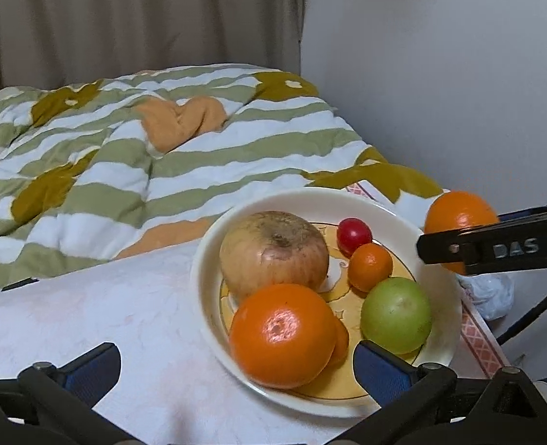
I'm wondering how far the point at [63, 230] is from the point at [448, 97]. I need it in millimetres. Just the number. 808
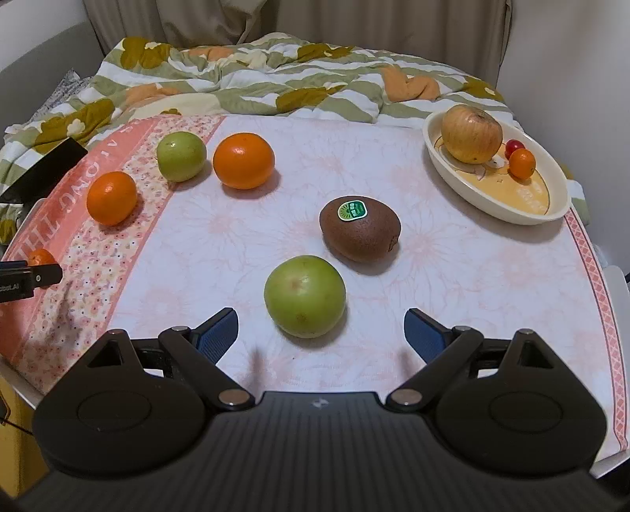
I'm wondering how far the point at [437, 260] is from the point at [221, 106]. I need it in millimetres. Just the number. 711
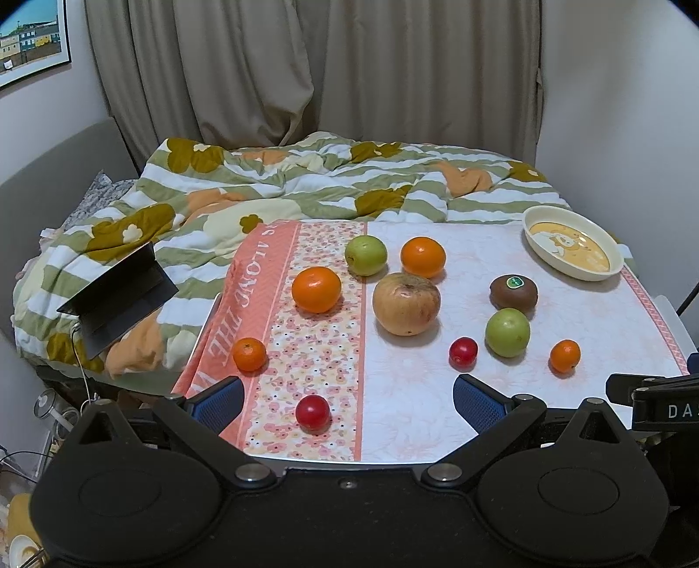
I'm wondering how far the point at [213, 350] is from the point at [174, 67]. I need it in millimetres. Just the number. 1530
